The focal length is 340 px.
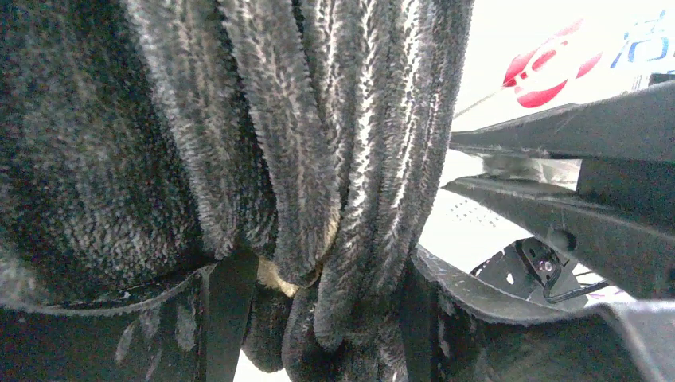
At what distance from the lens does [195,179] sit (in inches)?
3.13

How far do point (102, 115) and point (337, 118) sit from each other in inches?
2.10

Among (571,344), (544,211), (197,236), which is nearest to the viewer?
(571,344)

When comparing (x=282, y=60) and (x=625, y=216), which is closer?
(x=282, y=60)

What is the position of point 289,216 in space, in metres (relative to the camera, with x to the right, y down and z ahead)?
(-0.012, 0.006, 0.085)

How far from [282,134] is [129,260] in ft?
0.17

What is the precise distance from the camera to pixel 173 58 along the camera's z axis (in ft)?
0.22

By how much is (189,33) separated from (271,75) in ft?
0.06

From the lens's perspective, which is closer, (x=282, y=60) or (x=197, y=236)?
(x=282, y=60)

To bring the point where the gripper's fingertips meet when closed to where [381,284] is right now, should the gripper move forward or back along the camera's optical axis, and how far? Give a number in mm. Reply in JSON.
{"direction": "back", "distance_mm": 50}

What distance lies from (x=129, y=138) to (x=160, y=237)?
0.085ft

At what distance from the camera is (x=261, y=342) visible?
0.13 metres

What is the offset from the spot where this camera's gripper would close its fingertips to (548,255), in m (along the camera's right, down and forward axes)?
(0.245, 0.053, 0.235)

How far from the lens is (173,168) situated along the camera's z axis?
83 millimetres

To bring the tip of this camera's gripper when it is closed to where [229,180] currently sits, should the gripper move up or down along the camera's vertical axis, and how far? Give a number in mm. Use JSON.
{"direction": "up", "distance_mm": 21}

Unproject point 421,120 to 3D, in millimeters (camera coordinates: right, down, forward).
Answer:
(20, -17, 82)

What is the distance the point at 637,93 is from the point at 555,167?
1.57 inches

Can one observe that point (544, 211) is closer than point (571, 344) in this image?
No

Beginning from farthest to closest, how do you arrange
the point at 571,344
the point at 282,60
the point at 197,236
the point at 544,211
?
the point at 544,211 → the point at 197,236 → the point at 282,60 → the point at 571,344

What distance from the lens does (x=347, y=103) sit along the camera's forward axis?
78mm

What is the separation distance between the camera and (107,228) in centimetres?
8.3

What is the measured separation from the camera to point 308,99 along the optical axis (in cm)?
7.5

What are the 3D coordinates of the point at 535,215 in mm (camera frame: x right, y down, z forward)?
(74, 8, 127)

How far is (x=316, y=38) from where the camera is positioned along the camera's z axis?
0.07 m

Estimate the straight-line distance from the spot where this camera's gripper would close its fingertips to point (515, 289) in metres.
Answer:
0.31

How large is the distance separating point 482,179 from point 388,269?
83mm

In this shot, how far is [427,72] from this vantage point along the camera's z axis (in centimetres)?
7.8
